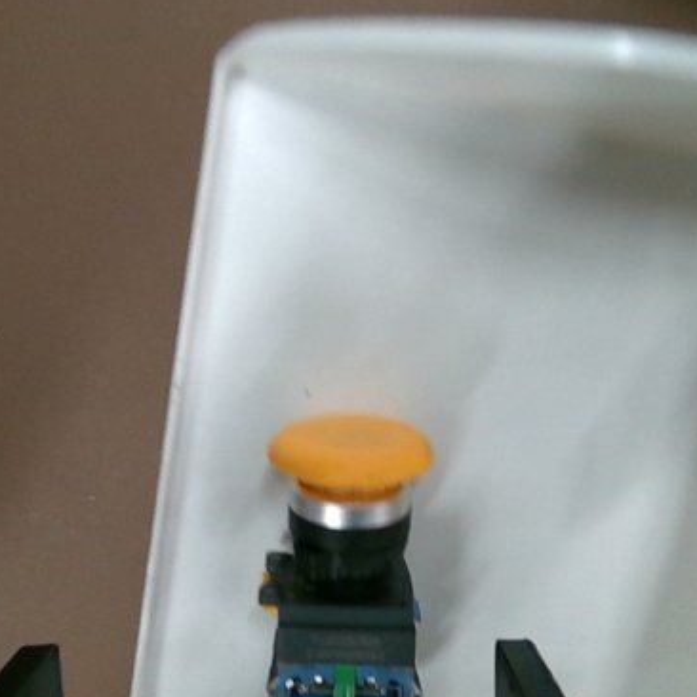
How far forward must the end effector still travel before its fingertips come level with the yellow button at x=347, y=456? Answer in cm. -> about 2.4 cm
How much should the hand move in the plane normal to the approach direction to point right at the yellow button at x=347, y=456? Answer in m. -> right: 0.016 m, then up: 0.040 m
